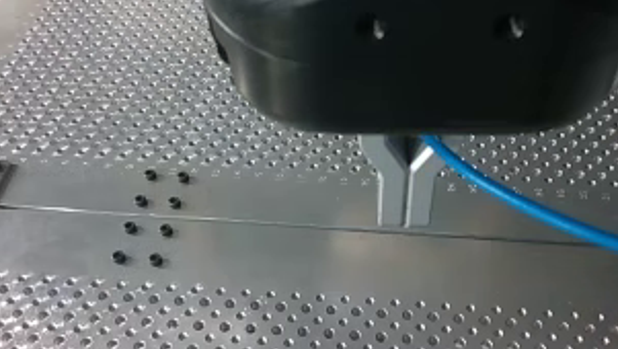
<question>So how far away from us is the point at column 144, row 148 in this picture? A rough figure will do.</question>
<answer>24 in.</answer>
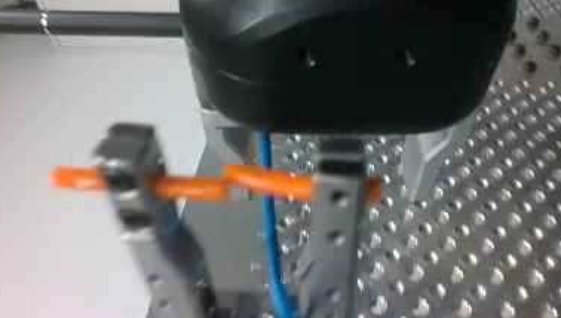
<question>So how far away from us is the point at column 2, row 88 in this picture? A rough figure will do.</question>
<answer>70 in.</answer>
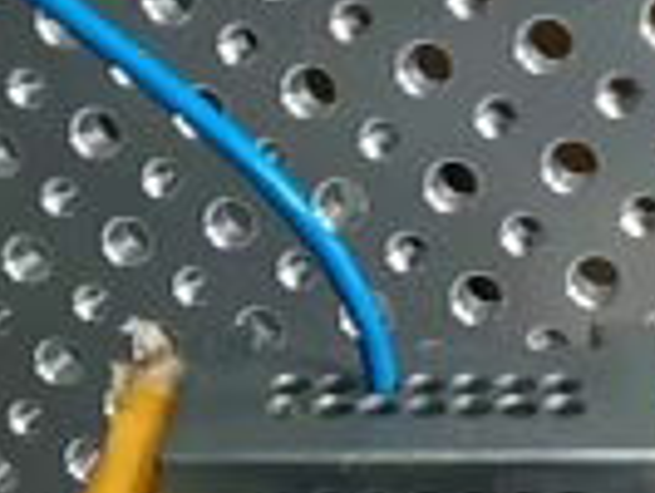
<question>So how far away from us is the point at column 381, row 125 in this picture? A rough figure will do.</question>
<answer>10 in.</answer>
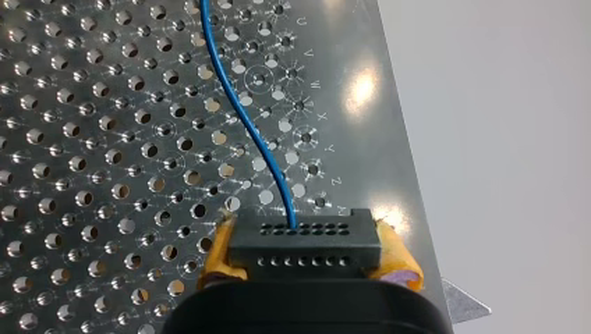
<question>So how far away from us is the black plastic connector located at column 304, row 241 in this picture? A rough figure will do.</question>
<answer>4 in.</answer>
